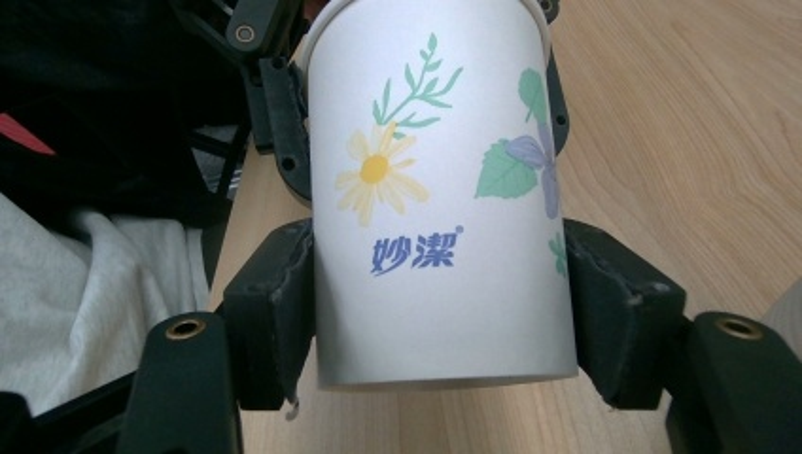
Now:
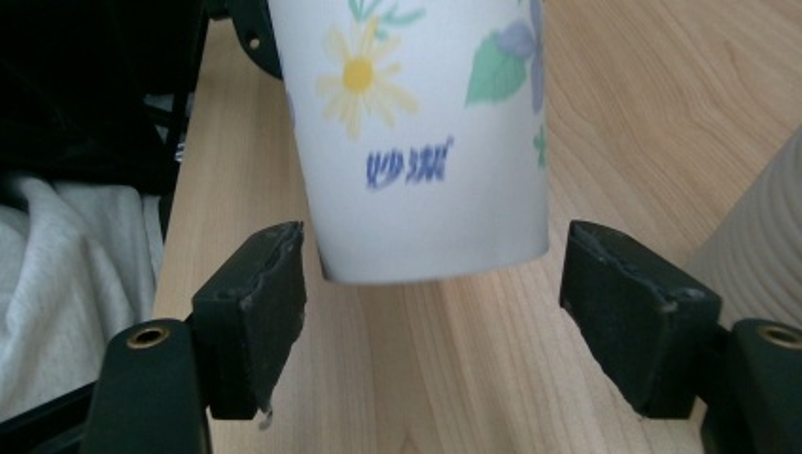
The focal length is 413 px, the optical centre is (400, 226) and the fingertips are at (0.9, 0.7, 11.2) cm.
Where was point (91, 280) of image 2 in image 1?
[143, 306]
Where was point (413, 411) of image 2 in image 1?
out of view
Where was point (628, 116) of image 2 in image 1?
[670, 184]
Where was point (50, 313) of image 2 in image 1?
[109, 333]
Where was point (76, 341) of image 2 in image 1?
[130, 360]
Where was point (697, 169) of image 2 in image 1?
[743, 245]
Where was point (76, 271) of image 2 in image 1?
[131, 297]
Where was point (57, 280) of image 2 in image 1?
[116, 305]
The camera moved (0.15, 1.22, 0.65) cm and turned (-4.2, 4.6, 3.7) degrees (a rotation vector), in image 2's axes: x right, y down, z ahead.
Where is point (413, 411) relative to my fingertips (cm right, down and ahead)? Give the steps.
Same point in image 1: out of view, so can't triangulate
Estimated depth ~ 16.7 cm
Right of the camera = (x - centre x) * depth / focal length = (413 - 400) * 16.7 / 413 = 0.5 cm
Down from the camera = (y - centre y) * depth / focal length = (411 - 226) * 16.7 / 413 = 7.5 cm
Offset = (right, down, depth) - fingertips = (0.5, 7.5, 16.7) - (0.9, 0.7, 11.2) = (-0.4, 6.8, 5.5) cm
Between the fingers? no
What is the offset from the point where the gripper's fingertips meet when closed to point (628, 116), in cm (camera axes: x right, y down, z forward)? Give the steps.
Same point in image 1: (670, 184)
Lens distortion: small
Corrected for the turn = (670, 184) rotated by (4.2, -4.6, -3.7) degrees = (624, 140)
Shift in y = 140 - 116 = 24 px
Pixels from centre = 140 - 226 = -86 px
Depth = (focal length * move down - pixels from centre * move ahead) / shift = (413 * 1.22 - (-86) * 0.65) / 24 = (503.86 - (-55.9)) / 24 = 559.76 / 24 = 23.3 cm
Right of the camera ~ 13.0 cm
Down from the camera ~ -6.3 cm
Offset = (right, down, depth) - fingertips = (13.0, -6.3, 23.3) - (0.9, 0.7, 11.2) = (12.1, -7.0, 12.1) cm
Between the fingers? no
